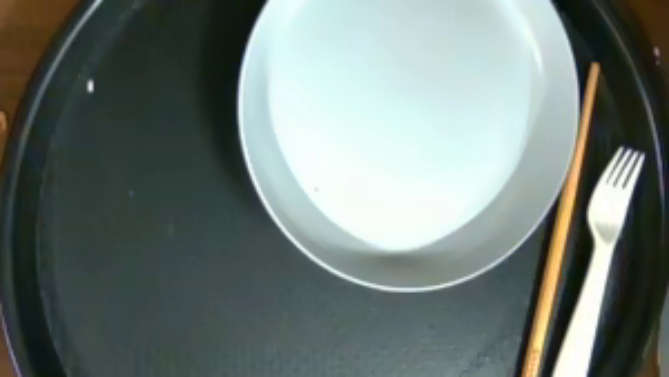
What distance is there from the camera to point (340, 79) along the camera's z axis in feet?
1.21

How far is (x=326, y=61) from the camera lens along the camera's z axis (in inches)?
14.33

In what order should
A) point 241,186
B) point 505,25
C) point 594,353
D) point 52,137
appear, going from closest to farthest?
point 52,137 → point 241,186 → point 505,25 → point 594,353

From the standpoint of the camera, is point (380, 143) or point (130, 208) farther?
point (380, 143)

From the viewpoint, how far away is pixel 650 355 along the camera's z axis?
45.0cm

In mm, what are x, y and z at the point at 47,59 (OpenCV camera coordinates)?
(-122, -55, 311)

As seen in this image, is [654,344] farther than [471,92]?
Yes

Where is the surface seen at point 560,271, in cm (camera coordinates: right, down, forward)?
(13.2, 4.8, 41.9)

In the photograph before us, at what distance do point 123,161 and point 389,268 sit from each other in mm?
143

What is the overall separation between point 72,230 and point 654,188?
0.32 metres

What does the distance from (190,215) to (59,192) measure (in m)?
0.06

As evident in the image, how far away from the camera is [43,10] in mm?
327

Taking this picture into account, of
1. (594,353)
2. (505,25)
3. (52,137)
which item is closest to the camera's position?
(52,137)

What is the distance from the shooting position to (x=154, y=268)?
349 millimetres

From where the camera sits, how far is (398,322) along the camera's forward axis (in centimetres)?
39.1

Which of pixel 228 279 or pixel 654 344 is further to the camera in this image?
pixel 654 344

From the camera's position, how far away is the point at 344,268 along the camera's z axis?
14.28 inches

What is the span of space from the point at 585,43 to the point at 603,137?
2.20 inches

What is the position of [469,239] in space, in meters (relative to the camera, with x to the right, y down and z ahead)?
(0.073, 0.028, 0.393)

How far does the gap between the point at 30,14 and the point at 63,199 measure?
0.277ft

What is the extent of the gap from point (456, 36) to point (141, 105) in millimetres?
167

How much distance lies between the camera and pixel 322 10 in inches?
14.17

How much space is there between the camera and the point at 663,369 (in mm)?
447
